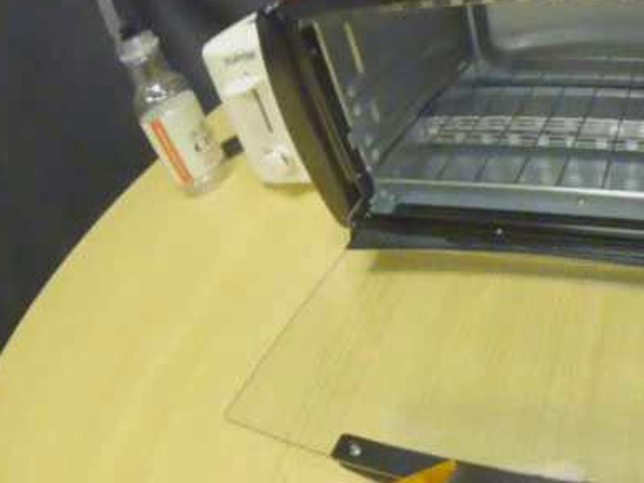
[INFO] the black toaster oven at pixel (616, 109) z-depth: 33.9 cm
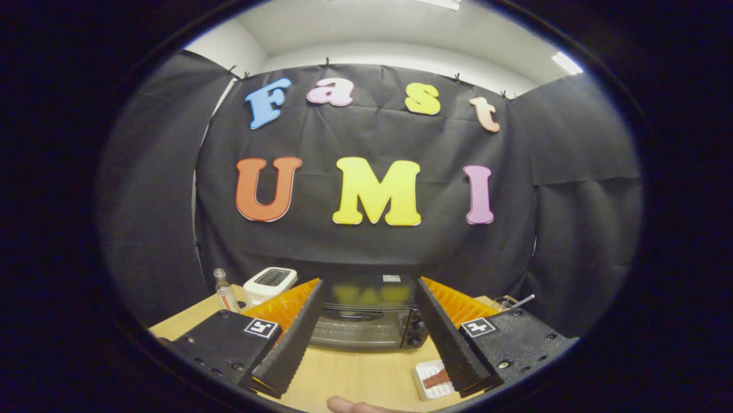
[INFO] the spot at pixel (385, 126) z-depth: 82.9 cm
